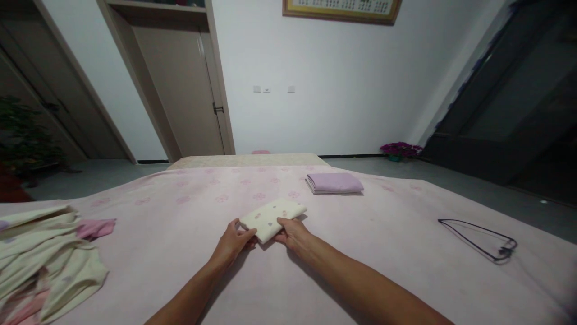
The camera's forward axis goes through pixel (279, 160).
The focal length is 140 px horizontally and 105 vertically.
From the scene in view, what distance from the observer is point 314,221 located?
1.494 feet

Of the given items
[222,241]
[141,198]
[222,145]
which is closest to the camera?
[222,241]

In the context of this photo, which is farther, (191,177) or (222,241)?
(191,177)

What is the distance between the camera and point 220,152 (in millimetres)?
2193

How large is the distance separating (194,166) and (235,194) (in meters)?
0.482

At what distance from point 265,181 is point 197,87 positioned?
5.998 feet

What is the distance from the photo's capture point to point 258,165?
881mm

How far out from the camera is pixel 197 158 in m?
1.030

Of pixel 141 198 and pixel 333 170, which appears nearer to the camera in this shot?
pixel 141 198

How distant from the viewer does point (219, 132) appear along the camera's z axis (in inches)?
80.12

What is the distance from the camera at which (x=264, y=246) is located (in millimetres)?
374

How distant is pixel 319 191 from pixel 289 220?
0.879 ft

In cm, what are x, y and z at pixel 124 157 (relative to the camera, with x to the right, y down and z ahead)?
(-214.6, -5.9, 194.7)

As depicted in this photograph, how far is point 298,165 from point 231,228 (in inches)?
24.52

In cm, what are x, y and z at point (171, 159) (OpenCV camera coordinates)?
(-156.4, -1.8, 204.3)

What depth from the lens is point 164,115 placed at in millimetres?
1830

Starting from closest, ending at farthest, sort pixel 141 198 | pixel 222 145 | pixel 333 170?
1. pixel 141 198
2. pixel 333 170
3. pixel 222 145

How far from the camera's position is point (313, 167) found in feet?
2.914

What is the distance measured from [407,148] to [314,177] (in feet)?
7.932

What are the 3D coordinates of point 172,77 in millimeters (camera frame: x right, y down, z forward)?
(-1186, -1220, 1563)

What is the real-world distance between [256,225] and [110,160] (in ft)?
8.719

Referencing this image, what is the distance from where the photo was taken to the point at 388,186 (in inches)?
27.19

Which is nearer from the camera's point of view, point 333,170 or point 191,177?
point 191,177
